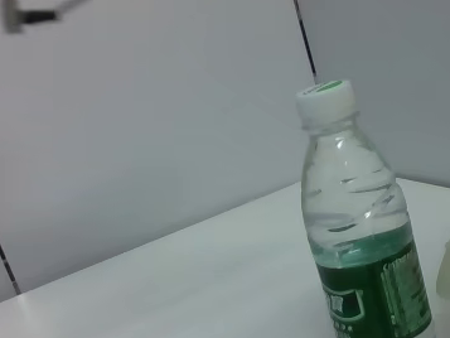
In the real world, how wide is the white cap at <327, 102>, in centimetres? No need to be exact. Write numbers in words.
Two centimetres.

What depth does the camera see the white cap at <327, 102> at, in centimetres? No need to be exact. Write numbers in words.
Forty centimetres.

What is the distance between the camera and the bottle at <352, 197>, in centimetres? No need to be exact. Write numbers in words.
Forty-one centimetres.

